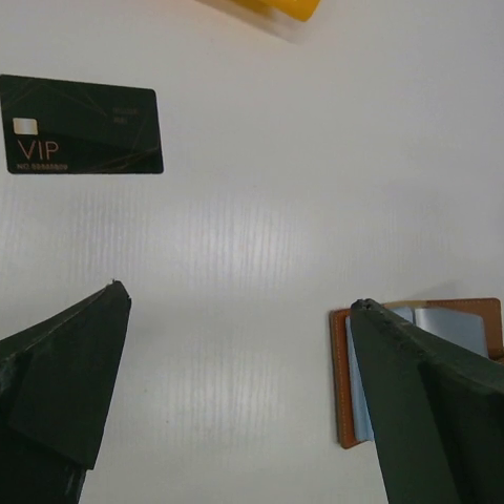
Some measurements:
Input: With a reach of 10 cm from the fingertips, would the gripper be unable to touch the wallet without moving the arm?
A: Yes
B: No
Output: A
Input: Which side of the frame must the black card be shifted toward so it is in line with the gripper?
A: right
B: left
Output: A
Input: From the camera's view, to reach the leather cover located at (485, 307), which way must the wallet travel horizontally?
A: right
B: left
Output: A
